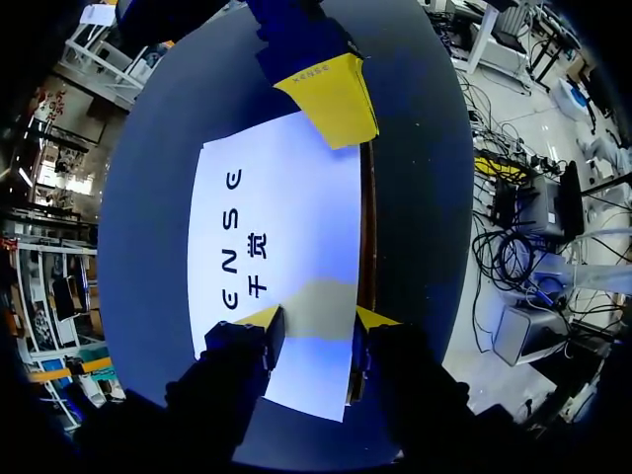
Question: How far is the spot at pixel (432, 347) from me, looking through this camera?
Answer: 13.3 cm

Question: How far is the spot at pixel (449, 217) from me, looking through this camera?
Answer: 13.8 cm

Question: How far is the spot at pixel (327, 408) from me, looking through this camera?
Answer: 8.9 cm

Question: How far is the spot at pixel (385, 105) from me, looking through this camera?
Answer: 15.6 cm

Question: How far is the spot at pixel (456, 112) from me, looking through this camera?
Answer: 14.0 cm

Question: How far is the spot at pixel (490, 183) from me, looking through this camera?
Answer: 68.4 cm

